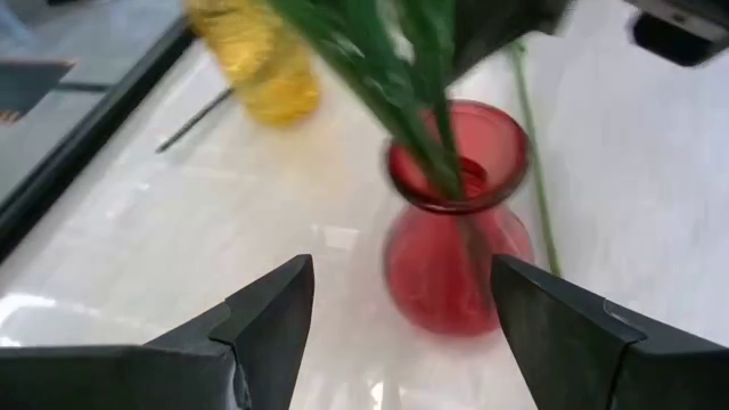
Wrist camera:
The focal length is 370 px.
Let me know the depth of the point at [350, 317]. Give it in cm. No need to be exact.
About 20 cm.
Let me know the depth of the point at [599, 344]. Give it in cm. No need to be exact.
About 6 cm.
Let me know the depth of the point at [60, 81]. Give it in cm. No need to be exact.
About 204 cm.
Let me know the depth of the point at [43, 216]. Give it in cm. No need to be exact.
About 28 cm.
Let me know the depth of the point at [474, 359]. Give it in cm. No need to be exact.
About 18 cm.
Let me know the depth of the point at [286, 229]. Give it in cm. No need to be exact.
About 24 cm.
